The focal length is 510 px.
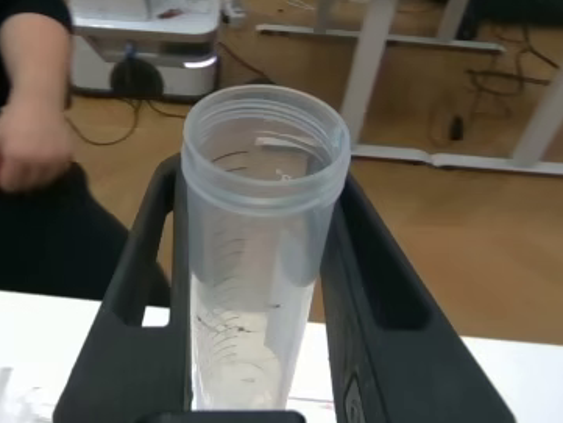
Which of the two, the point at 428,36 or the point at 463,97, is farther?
the point at 428,36

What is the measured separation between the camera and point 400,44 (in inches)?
98.09

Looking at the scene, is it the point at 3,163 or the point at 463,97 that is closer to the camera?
the point at 3,163

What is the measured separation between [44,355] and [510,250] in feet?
4.744

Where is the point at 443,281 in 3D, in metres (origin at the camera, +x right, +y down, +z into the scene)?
(0.418, 0.183, 1.409)

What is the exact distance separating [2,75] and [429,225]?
48.44 inches

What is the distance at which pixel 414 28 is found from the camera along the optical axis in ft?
8.693

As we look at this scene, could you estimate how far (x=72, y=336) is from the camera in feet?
1.130

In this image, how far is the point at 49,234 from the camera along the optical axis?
56.0 cm

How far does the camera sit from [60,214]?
1.929ft

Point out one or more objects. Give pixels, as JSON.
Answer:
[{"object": "clear test tube", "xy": [258, 250]}]

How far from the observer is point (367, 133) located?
1890mm

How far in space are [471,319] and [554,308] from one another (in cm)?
23.1

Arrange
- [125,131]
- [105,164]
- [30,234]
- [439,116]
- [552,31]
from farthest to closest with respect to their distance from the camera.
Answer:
[552,31], [439,116], [125,131], [105,164], [30,234]

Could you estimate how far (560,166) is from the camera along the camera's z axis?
72.09 inches

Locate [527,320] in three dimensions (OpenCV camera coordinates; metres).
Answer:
(0.601, 0.269, 1.359)

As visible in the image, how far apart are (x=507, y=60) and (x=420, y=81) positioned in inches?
21.53

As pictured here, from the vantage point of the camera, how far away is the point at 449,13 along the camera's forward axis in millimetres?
2442
